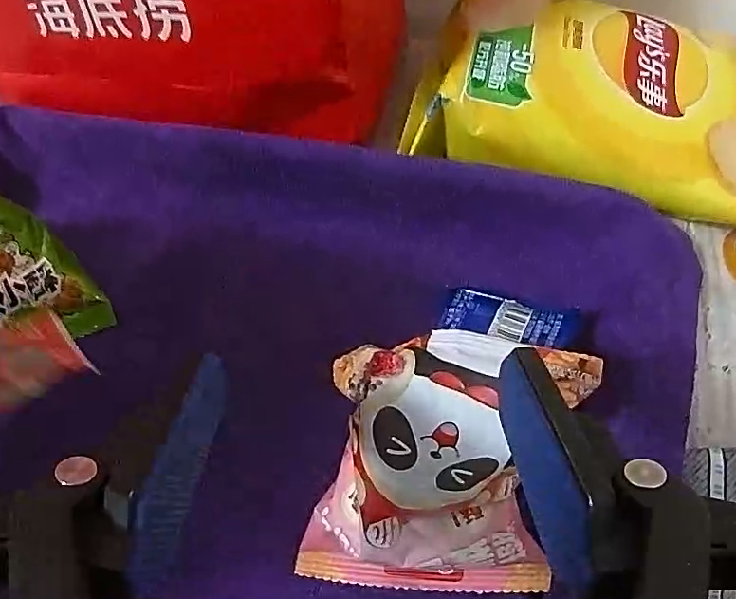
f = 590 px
How much farther off is the yellow chip bag at pixel (616,104) than the pink panda snack pack at pixel (426,475)? Give it in centimetres. Digits only.
=> 8.0
Quick check: how far is the small mixed-colour packet at pixel (573,370) from the yellow chip bag at pixel (616,104)? Give it in centimetres. Digits only.
=> 12.8
What's the depth of point (105,176) in this frame? Give it in centimetres. Digits only.
=> 26.2
What is the depth value of the blue packet at pixel (506,318)? Give it in centimetres. Digits only.
=> 21.0
Order the towel at pixel (303,247) and the small mixed-colour packet at pixel (573,370) by distance to the camera: which is closest?
=> small mixed-colour packet
Tell me how far it is between point (136,505) and the pink panda snack pack at pixel (426,475). Give it in centimetres. Digits only.
=> 8.7
